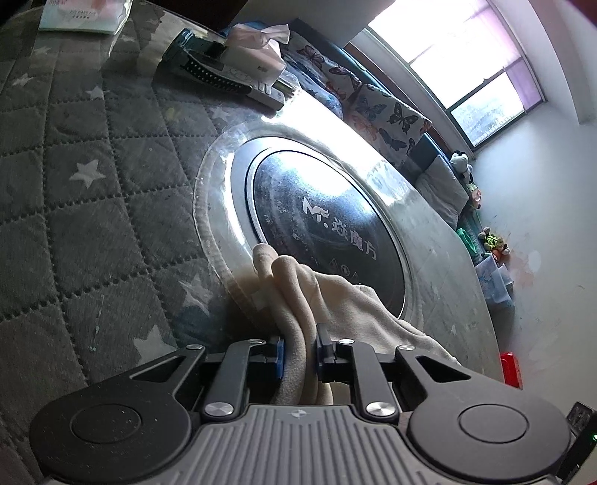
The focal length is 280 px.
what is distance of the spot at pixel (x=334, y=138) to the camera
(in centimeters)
43.4
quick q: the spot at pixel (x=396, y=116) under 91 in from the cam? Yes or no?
Yes.
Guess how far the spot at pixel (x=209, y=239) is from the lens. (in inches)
7.0
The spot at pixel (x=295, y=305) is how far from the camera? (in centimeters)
15.1
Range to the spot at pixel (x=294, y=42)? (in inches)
54.5
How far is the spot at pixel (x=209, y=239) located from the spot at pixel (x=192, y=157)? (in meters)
0.079
